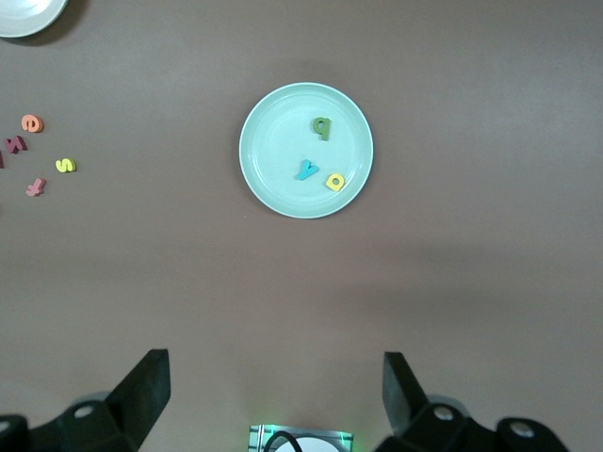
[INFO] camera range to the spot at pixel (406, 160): 570 millimetres.
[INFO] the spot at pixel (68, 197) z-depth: 580 millimetres.
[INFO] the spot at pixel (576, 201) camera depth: 587 millimetres.
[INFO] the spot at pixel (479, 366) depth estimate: 655 millimetres.
